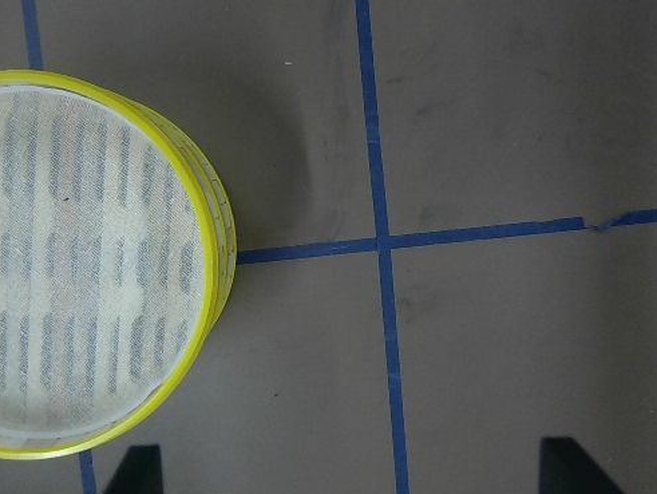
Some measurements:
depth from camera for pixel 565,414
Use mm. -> 496 mm.
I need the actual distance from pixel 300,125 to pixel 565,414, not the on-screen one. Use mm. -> 305 mm.
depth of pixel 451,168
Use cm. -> 46.7 cm.
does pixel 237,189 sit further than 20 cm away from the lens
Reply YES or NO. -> YES.
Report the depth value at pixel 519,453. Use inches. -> 19.6 in.
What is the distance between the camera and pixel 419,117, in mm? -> 460 mm.
